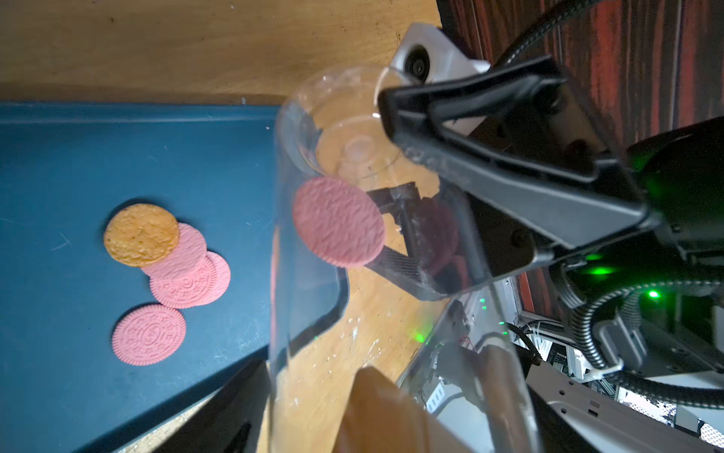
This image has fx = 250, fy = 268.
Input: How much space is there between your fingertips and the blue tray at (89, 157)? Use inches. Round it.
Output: 9
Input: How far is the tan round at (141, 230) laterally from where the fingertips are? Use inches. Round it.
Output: 7 to the left
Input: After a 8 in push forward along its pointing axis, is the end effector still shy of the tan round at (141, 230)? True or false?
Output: False.
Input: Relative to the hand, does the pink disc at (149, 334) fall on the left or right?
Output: left
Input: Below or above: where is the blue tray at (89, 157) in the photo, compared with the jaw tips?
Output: Above.
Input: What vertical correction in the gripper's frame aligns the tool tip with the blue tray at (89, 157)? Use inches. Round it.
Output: 2 up
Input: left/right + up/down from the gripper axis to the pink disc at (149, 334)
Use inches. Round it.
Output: 7 to the left, 3 down
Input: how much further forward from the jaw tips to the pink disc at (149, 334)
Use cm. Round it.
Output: 8
